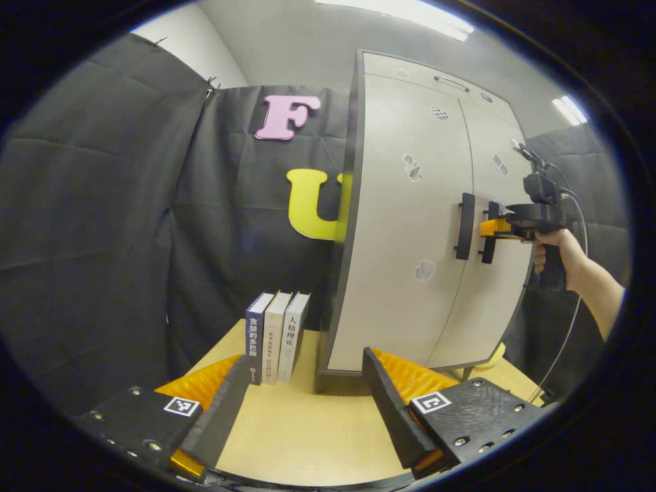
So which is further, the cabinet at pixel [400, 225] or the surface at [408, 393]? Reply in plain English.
The cabinet at pixel [400, 225].
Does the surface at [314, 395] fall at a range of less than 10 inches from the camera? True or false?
False
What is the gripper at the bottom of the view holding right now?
It isn't holding anything; its jaws are open and empty.
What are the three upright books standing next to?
The books are standing next to the pale cabinet.
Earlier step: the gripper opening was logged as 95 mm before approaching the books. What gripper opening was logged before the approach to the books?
95 mm
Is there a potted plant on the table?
No, there isn't one.
